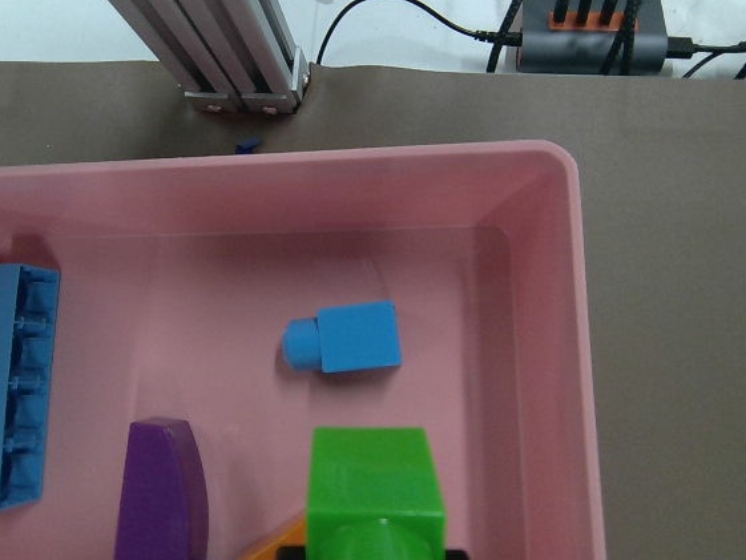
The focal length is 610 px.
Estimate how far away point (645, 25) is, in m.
0.418
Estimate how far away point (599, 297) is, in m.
0.317
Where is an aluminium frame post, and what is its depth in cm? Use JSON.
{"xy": [229, 25], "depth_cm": 27.6}
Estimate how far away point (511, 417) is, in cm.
31.2
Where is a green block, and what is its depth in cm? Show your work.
Pixel: (373, 503)
Edge pixels: (307, 498), (442, 498)
Size in the image = 442 - 307 = 135 px
True size ≈ 3.0 cm
Distance = focal length · true size / size in the image = 610 · 3.0 / 135 = 13.6 cm
